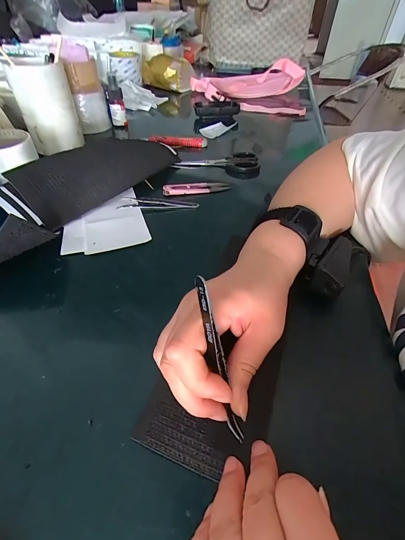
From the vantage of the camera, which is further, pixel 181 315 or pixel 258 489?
pixel 181 315

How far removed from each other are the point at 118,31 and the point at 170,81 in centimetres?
36.8

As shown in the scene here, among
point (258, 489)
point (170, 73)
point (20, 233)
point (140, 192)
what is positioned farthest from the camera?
point (170, 73)

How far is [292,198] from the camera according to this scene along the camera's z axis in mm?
276

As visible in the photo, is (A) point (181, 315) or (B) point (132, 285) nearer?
(A) point (181, 315)

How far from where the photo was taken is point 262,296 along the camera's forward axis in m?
0.19

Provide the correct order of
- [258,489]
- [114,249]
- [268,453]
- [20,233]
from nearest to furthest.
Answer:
[258,489] → [268,453] → [20,233] → [114,249]

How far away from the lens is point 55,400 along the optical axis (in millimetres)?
263

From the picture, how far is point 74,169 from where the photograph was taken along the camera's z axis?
0.37 meters

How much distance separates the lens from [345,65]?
6.641ft

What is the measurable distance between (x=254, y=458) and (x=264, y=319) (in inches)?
3.29

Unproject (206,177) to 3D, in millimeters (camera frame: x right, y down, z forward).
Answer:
(7, -162, 474)

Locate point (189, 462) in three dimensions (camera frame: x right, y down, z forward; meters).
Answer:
(-0.009, 0.123, 0.174)

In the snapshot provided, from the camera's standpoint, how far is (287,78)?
0.78 metres

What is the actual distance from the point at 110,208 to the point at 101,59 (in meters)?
0.67

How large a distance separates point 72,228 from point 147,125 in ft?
1.70

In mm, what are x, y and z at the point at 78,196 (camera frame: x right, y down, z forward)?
(-162, -97, 357)

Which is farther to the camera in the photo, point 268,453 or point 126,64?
point 126,64

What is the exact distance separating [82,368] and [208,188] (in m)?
0.30

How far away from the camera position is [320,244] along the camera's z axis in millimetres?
266

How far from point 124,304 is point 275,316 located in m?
0.16

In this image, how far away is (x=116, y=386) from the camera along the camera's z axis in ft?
0.90

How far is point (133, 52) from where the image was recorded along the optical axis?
848 mm
